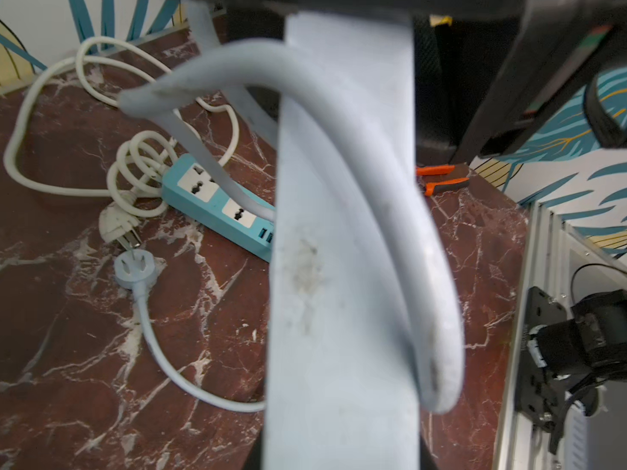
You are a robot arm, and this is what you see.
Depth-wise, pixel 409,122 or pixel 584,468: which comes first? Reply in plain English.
I'd say pixel 409,122.
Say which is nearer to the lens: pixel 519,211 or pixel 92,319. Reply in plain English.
That's pixel 92,319.
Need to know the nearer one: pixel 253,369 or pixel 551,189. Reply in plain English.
It's pixel 253,369.
